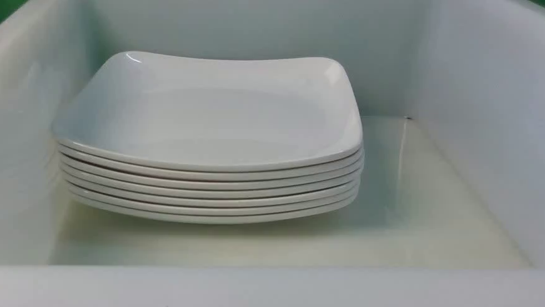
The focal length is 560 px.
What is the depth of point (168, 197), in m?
0.390
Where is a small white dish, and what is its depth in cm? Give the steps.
Location: (170, 112)
Opposite edges: (67, 108), (359, 117)
Size in the image = √((359 − 67)² + (117 − 108)²) = 292 px
Actual size ≈ 22.5 cm
Depth = focal length × actual size / size in the image = 560 × 22.5 / 292 = 43.2 cm
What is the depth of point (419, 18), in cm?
56.4
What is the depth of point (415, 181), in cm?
49.5
